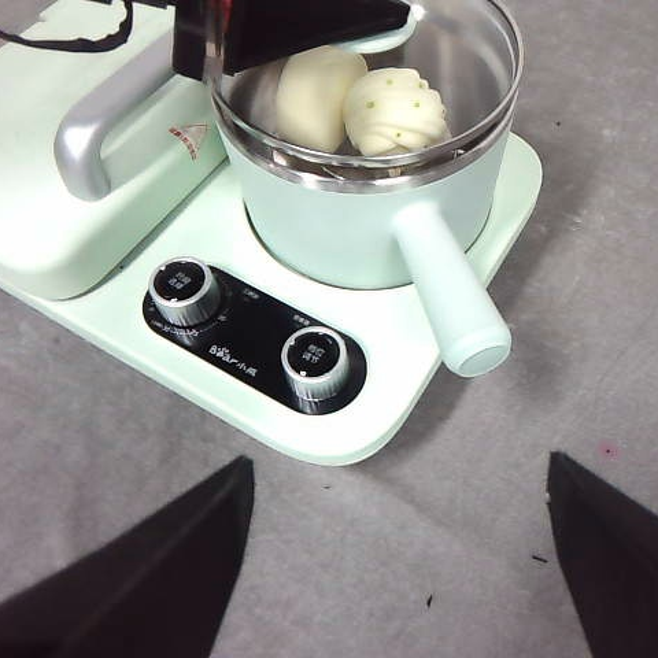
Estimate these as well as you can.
left or right to line up w/ the smooth bun at (310, 93)?
left
to point at the ridged bun at (396, 113) how must the gripper move in left right and up down
In mm, please.
1 mm left and 59 mm up
How far ahead along the tool axis is the smooth bun at (310, 93) from the TCP, in mm?
252 mm
Along the approach vector, what's the offset from the TCP to the ridged bun at (396, 113), in mm?
235 mm
